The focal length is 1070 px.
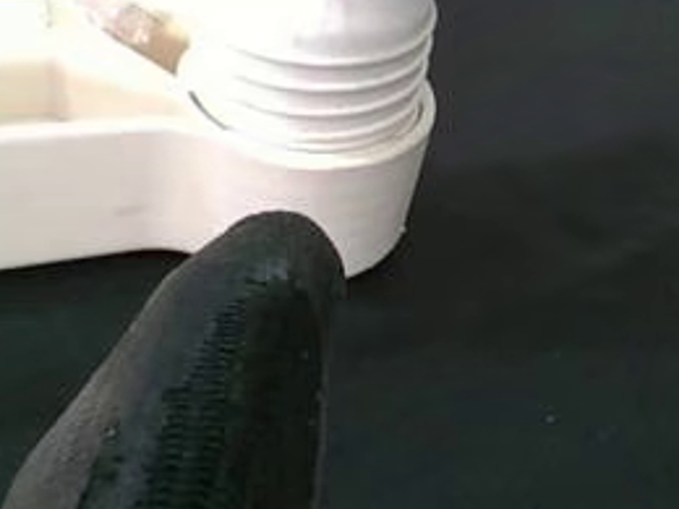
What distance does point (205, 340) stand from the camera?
7.7 centimetres

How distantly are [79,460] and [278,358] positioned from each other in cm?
1.6

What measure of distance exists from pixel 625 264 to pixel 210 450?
233 mm

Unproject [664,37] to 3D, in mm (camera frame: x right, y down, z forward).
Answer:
(121, -81, 394)

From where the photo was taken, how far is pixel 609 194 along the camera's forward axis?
31.3cm

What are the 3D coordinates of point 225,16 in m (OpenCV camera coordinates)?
(-0.025, -0.052, 0.237)

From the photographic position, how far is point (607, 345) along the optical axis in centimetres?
26.5

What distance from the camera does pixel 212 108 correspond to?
0.25 metres

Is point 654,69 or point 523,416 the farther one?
point 654,69

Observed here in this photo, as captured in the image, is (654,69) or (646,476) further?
(654,69)

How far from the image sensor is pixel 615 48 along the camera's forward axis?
15.02 inches

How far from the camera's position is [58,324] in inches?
9.89

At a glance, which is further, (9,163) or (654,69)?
(654,69)

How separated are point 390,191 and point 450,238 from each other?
0.03 m

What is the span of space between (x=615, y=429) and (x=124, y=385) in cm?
19.2

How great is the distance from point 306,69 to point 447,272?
0.232 ft

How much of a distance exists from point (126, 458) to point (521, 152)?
26.7 centimetres

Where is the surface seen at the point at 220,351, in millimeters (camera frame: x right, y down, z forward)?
(-8, 6, 76)

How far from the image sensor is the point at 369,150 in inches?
9.76

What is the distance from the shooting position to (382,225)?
0.27 metres

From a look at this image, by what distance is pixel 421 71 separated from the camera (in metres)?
0.25
